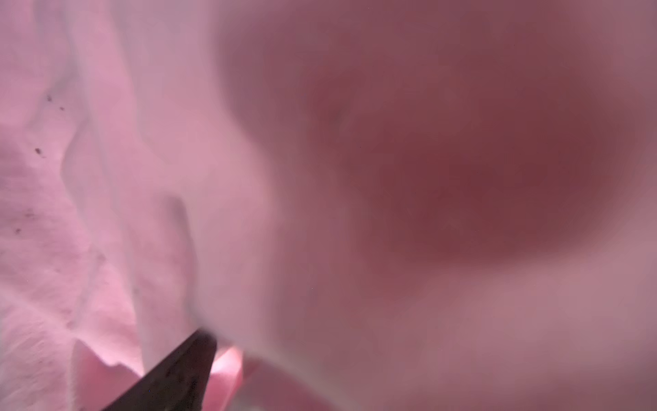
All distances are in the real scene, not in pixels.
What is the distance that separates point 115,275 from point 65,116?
77 mm

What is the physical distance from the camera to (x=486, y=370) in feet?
0.228

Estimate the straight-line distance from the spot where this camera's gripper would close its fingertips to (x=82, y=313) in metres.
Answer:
0.141

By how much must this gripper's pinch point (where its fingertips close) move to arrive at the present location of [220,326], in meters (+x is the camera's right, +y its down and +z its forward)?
(-0.058, 0.011, 0.030)

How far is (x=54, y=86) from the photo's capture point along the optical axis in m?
0.107

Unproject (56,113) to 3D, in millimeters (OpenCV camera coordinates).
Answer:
(-128, -40, 109)

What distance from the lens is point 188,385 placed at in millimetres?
79

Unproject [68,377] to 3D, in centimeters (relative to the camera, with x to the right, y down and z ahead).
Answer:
(-15.1, 9.4, 13.4)

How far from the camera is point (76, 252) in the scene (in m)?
0.124

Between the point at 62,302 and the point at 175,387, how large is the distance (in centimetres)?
11.5

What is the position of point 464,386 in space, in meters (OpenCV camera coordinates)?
(0.048, 0.060, 0.082)

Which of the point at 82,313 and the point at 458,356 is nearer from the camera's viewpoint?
the point at 458,356

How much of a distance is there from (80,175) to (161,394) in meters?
0.111

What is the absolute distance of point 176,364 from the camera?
72 millimetres

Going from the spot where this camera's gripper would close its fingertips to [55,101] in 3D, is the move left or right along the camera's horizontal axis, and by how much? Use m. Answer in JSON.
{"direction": "left", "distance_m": 0.127}

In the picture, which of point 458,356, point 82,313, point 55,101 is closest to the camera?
point 458,356

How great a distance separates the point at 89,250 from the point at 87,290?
0.070ft

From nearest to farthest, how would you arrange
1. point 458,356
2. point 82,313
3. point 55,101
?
point 458,356 → point 55,101 → point 82,313

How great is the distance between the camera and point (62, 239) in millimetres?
122

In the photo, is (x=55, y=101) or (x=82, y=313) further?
(x=82, y=313)

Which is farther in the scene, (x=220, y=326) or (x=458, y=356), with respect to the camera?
(x=220, y=326)

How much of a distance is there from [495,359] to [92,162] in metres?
0.222

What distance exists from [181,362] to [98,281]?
9.6cm

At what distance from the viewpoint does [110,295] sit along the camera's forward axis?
0.127 m

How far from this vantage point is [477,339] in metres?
0.118

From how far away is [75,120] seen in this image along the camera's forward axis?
0.109 m
